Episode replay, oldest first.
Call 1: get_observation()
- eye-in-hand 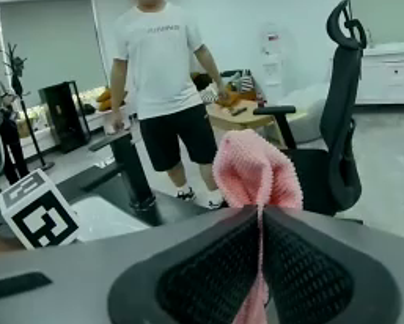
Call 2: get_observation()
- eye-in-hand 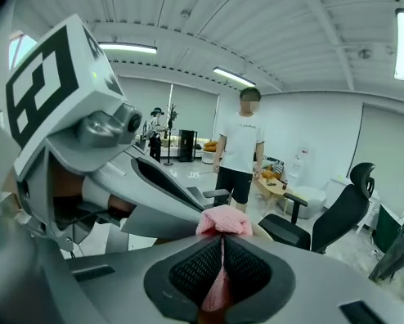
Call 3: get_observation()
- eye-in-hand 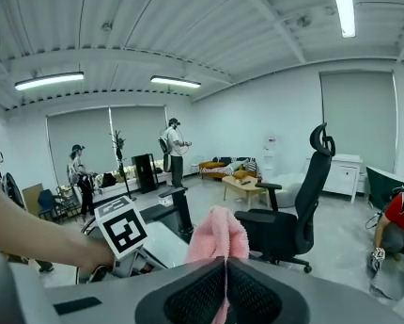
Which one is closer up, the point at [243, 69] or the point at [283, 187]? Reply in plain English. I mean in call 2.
Of the point at [243, 69] and the point at [283, 187], the one in front from the camera's view is the point at [283, 187].
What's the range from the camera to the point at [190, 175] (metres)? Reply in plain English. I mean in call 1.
Along the camera's viewing axis, the point at [190, 175] is 2.33 m out.
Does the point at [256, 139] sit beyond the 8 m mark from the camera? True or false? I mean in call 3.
False
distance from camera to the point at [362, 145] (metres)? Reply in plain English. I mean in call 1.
As far as I can tell, the point at [362, 145] is 1.87 m from the camera.
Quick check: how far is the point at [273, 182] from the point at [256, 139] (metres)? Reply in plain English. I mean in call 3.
The point at [273, 182] and the point at [256, 139] are 1.53 m apart.
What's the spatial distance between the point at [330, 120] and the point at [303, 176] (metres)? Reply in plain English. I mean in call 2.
Measured point to point, the point at [330, 120] and the point at [303, 176] are 1.55 m apart.
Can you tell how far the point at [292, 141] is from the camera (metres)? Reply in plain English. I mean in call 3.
The distance from the camera to the point at [292, 141] comes out to 2.78 m.
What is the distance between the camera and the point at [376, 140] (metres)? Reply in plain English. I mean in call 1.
Measured from the camera, the point at [376, 140] is 1.85 m away.
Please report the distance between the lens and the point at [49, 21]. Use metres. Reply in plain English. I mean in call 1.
The distance from the camera to the point at [49, 21] is 3.33 m.
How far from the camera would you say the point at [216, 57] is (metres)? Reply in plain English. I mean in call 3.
The camera is separated from the point at [216, 57] by 2.68 m.
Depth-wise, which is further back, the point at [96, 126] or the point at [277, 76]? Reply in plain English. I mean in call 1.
Of the point at [96, 126] and the point at [277, 76], the more distant from the viewpoint is the point at [96, 126].
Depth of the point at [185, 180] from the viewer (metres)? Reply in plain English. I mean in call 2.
The estimated depth of the point at [185, 180] from the camera is 2.88 m.
